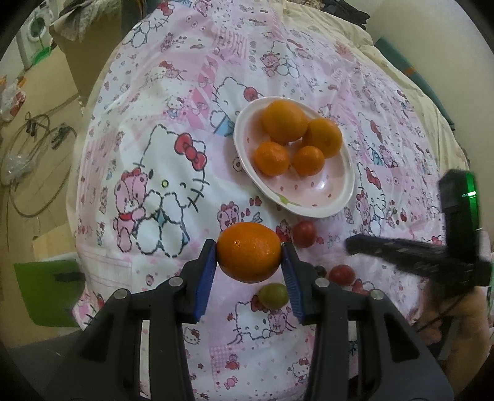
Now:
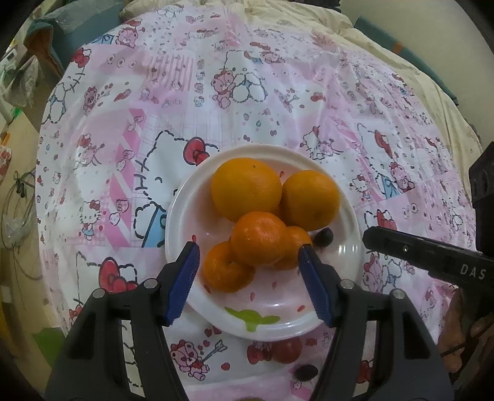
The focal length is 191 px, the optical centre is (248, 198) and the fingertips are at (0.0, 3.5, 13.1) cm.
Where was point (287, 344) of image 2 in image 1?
[305, 227]
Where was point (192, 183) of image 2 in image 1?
[250, 108]
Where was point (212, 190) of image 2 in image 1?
[262, 116]
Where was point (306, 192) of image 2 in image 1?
[323, 129]
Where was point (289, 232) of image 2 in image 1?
[311, 148]
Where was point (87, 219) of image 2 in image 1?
[173, 105]
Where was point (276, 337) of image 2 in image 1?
[300, 213]
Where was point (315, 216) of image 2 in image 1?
[326, 143]
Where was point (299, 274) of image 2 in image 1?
[312, 186]
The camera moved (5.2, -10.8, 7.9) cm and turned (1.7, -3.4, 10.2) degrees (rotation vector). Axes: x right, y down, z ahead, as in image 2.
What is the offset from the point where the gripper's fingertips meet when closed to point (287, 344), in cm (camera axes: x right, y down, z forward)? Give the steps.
In image 1: (305, 227)
Lens distortion: too large to triangulate
Estimated depth ≈ 13.2 cm
Right of the camera ≈ 3.6 cm
Down from the camera ≈ 13.3 cm
Offset = (right, down, depth) − fingertips = (3.6, 13.3, 13.2) − (0.0, 3.5, 13.1) = (3.6, 9.8, 0.1) cm
Between the fingers? no
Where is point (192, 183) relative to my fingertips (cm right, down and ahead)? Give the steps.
In image 1: (250, 108)
Lens distortion: too large to triangulate
Estimated depth ≈ 17.4 cm
Right of the camera ≈ -5.3 cm
Down from the camera ≈ -1.4 cm
Offset = (right, down, depth) − fingertips = (-5.3, -1.4, 17.4) − (0.0, 3.5, 13.1) = (-5.3, -4.9, 4.3) cm
Between the fingers? no
